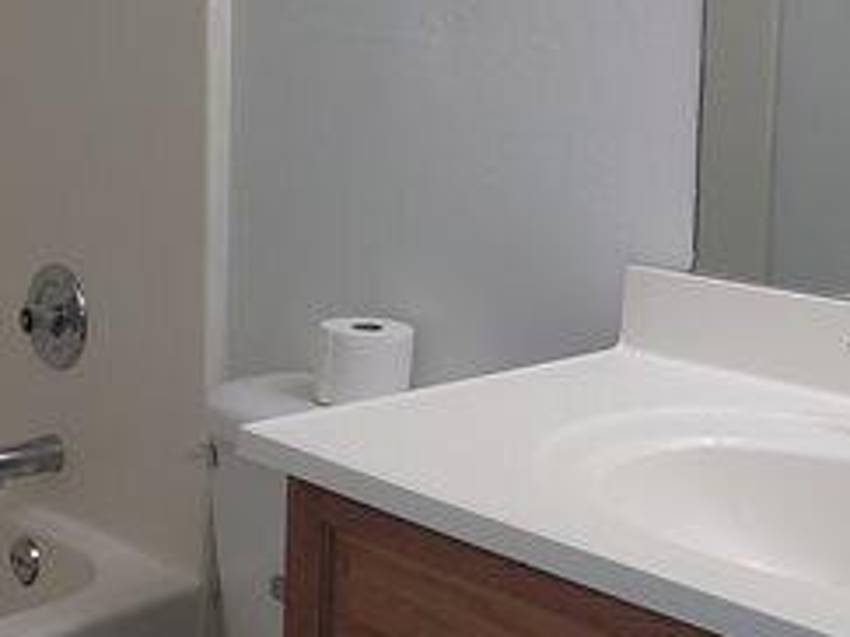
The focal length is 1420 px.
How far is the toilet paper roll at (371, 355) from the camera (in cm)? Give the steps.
Opposite edges: (315, 359), (414, 359)
Actual size ≈ 11.5 cm
Size in pixels = 414 − 315 = 99 px
Depth = focal length × actual size / size in pixels = 1420 × 11.5 / 99 = 164.9 cm
